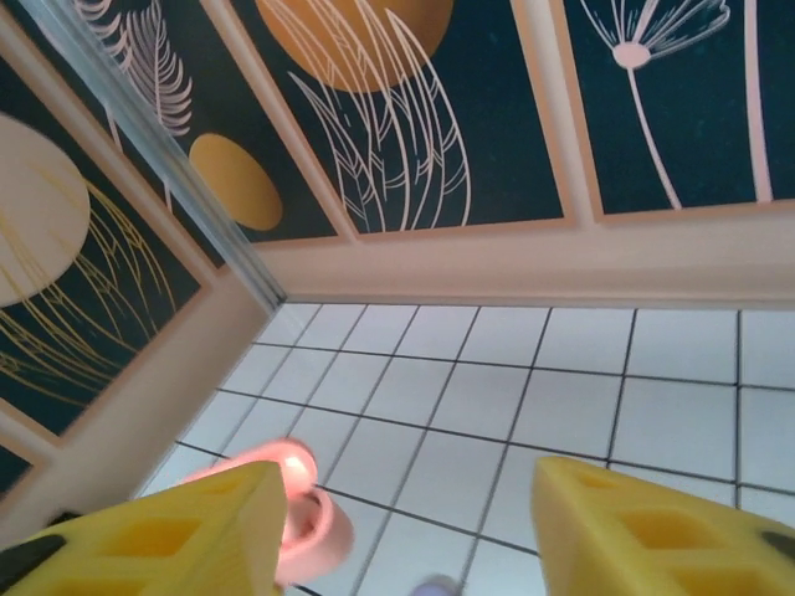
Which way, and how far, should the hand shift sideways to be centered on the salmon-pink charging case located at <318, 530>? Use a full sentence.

Seen from the wrist camera, the salmon-pink charging case located at <318, 530> is offset from the fingertips by 1.1 inches left.

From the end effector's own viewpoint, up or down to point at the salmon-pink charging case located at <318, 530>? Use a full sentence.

For the jaws to point directly at the salmon-pink charging case located at <318, 530>, the camera frame direction is down.

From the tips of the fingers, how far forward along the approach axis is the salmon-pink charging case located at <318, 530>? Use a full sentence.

The forward distance from the fingertips along the gripper's pointing direction to the salmon-pink charging case located at <318, 530> is 1.9 inches.

